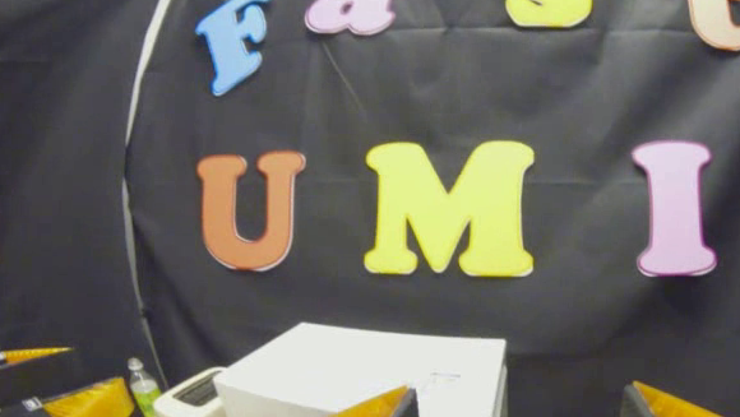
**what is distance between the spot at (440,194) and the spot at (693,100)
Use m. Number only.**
0.619

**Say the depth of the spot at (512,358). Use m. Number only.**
0.799

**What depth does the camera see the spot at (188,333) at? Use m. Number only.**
1.024

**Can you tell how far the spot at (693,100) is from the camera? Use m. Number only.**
0.649

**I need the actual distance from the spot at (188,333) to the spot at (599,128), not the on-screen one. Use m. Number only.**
1.189

